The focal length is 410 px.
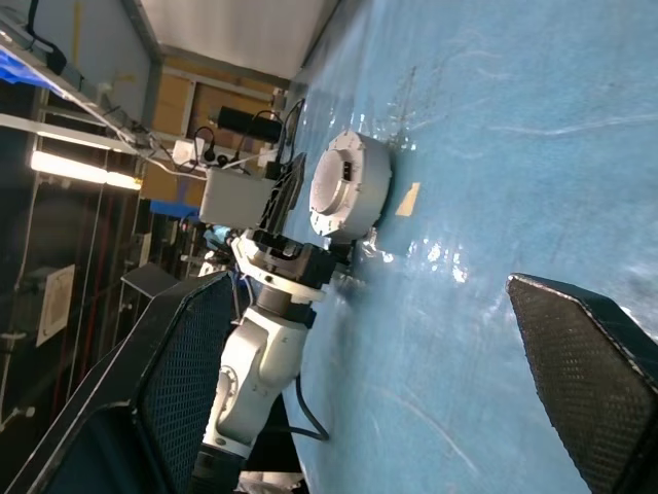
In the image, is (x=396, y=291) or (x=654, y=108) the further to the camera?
(x=396, y=291)

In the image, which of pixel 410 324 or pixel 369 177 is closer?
pixel 410 324

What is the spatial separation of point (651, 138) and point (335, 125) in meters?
0.486

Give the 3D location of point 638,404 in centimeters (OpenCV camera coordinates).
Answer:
(4.8, 2.3, 6.1)

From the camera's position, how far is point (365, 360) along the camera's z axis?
0.970 feet

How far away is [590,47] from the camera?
0.525 feet

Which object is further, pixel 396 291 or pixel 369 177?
pixel 369 177

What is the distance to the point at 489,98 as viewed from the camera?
0.222 meters

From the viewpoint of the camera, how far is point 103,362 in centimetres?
6.7

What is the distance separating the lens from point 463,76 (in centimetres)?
25.6

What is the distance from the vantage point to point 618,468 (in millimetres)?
65

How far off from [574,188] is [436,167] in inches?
4.60

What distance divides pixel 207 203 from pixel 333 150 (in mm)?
571

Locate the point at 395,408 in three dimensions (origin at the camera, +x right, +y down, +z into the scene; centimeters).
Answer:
(4.3, 9.3, 23.8)

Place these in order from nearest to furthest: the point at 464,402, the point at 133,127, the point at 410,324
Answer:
the point at 464,402
the point at 410,324
the point at 133,127

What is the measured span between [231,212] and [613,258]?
807 mm

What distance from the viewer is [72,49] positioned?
0.701 meters

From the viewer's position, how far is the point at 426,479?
19.4cm

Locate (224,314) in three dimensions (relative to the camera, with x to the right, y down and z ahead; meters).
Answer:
(-0.024, 0.016, 0.099)

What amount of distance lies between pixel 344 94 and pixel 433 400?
473 mm

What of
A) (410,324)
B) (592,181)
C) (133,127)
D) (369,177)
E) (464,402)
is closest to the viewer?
(592,181)

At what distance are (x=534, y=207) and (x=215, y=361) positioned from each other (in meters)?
0.144

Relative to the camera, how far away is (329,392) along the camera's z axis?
35.0cm
